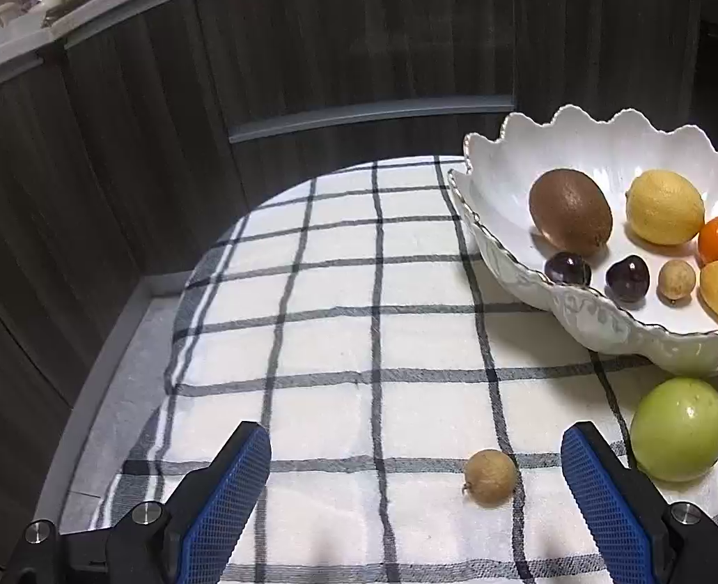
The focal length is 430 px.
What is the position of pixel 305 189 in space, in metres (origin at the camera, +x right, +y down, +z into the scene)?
(-0.054, -0.101, 0.415)

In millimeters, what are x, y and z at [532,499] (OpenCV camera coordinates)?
(73, 90, 158)

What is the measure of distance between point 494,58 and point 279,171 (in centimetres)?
49.6

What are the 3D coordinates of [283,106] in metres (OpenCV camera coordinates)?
(-0.160, -0.368, 0.794)

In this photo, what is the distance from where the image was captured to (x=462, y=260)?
0.960 ft

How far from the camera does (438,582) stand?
13.8 centimetres

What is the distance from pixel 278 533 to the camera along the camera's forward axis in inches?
6.47

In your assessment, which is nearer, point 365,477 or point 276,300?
point 365,477

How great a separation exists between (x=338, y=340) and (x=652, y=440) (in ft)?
0.579

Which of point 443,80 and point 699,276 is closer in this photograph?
point 699,276

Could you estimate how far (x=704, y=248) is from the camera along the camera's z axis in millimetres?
223

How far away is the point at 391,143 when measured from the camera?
0.831 metres

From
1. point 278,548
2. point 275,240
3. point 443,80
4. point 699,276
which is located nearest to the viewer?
point 278,548

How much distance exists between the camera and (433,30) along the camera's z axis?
26.59 inches

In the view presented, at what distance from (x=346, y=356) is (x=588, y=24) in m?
0.798

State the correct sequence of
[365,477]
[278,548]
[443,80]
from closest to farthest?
[278,548] < [365,477] < [443,80]

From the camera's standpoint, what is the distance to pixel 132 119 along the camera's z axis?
2.621ft

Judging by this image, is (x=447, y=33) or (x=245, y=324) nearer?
(x=245, y=324)

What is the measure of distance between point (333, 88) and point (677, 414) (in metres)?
0.794

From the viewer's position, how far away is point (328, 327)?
10.24 inches

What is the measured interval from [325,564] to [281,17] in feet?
2.705

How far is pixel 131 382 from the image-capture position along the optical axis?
3.029 ft

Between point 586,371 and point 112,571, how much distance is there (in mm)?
224
